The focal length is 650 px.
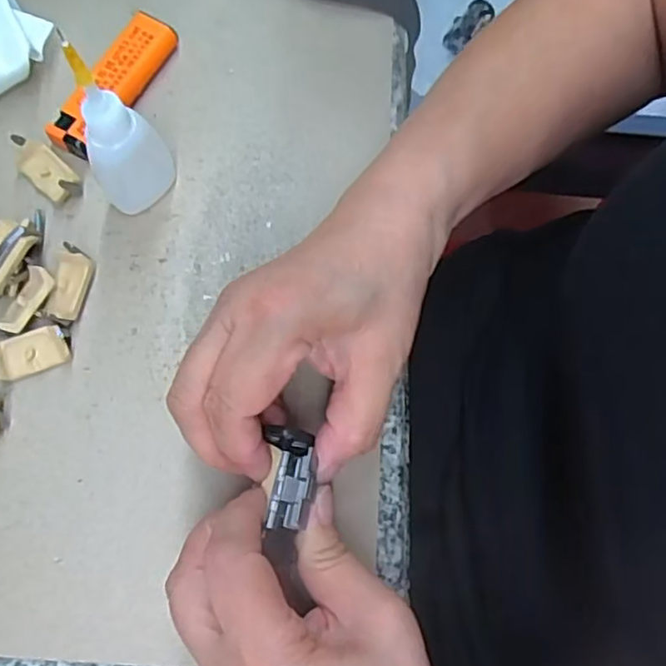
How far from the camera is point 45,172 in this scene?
308mm

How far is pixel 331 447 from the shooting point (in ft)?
0.781

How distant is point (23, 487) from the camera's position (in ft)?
0.896

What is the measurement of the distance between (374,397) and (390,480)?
0.062m

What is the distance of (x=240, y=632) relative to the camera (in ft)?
0.644

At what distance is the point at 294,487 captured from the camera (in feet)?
0.787

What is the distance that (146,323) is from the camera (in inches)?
11.61

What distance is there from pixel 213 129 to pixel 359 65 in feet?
0.277

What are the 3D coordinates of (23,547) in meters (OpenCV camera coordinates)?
(-0.130, 0.090, 0.266)

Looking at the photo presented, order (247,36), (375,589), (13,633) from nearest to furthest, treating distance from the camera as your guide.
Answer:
(375,589)
(13,633)
(247,36)

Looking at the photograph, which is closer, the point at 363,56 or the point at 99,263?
the point at 99,263

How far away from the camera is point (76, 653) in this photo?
0.257 m

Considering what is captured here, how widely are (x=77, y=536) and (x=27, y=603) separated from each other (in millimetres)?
32

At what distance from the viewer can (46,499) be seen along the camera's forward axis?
0.272m

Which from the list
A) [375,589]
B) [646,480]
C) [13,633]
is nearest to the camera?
[646,480]

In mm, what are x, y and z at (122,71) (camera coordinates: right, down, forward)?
(-103, -128, 319)

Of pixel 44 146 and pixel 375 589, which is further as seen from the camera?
pixel 44 146

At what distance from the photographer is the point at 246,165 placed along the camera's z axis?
32.2cm

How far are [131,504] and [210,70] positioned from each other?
21.8 centimetres

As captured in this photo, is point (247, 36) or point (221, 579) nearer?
point (221, 579)

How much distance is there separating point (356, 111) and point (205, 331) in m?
0.166

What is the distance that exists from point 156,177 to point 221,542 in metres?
0.174

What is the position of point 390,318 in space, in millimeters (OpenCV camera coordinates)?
(21, -5, 239)
